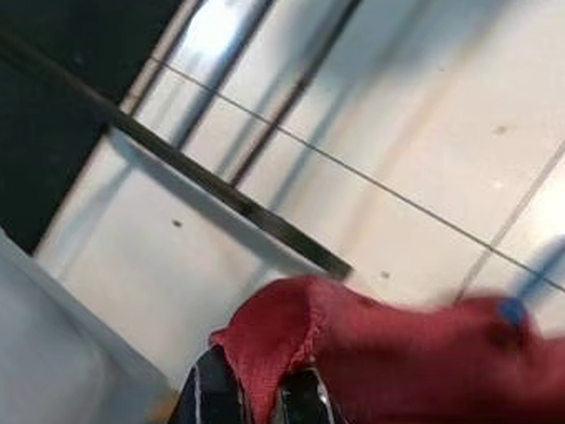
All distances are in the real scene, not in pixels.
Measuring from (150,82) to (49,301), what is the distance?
0.565 metres

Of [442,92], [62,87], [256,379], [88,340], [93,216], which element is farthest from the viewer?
[93,216]

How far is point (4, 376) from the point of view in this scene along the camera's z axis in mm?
703

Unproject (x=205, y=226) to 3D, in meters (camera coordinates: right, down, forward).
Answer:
(-0.126, 0.024, 1.084)

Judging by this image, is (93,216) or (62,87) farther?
(93,216)

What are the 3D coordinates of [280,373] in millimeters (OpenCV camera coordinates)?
(0, 21, 88)

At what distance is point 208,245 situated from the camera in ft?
3.515

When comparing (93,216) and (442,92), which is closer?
(442,92)

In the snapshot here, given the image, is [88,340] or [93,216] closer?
[88,340]

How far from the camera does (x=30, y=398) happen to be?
0.685 metres

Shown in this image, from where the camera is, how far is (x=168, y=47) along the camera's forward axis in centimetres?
120.3

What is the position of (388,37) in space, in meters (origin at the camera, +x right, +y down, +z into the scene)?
(0.153, -0.257, 1.051)

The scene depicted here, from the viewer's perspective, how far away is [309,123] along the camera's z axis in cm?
106.3

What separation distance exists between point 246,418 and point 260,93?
1042mm

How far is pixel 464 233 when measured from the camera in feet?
3.049

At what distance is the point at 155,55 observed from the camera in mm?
1212

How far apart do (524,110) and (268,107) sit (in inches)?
14.56

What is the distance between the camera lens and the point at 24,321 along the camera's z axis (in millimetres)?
719

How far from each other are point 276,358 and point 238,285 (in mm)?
947

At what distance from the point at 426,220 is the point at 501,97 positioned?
0.626ft

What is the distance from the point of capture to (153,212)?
1.140 metres

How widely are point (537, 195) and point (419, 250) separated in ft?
0.528

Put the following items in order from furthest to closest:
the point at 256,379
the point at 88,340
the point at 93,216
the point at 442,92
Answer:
1. the point at 93,216
2. the point at 442,92
3. the point at 88,340
4. the point at 256,379
